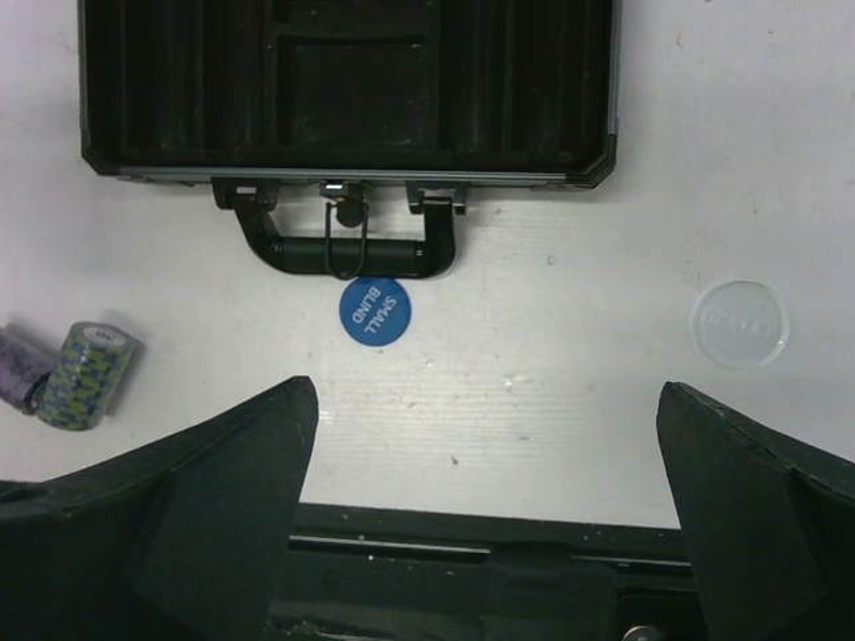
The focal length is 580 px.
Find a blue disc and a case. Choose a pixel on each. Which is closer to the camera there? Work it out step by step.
Blue disc: at (373, 301), depth ≈ 39.0 cm
Case: at (440, 96), depth ≈ 35.0 cm
Comparison: 35.0 < 39.0
Closer to the camera: case
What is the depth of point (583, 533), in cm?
39.5
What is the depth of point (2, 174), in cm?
41.4
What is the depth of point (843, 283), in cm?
35.8
